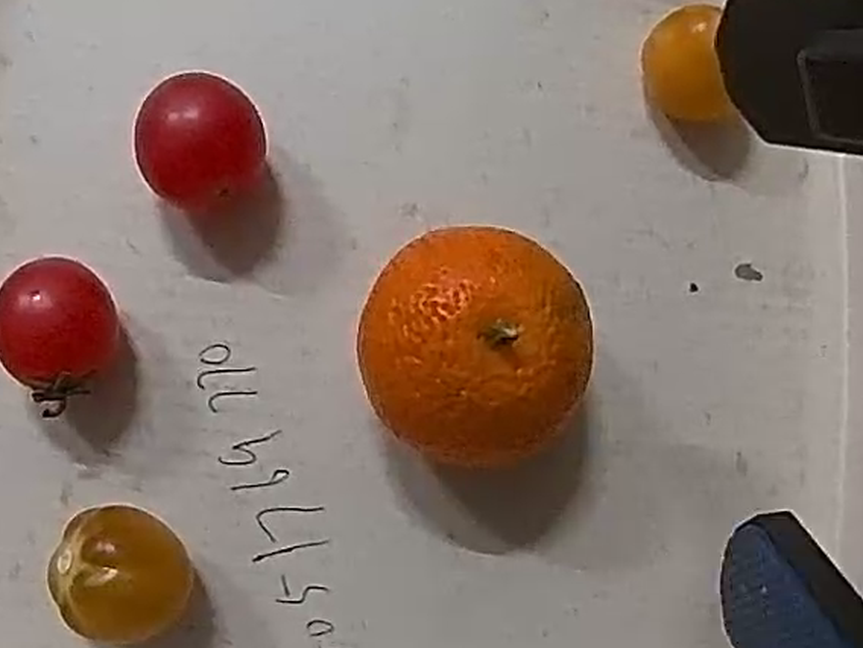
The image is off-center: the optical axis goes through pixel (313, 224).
<question>Give the mandarin's coordinates in the camera frame, in centimetres, with axes x right, y forward, z up.</question>
<answer>(2.1, 13.2, -1.4)</answer>
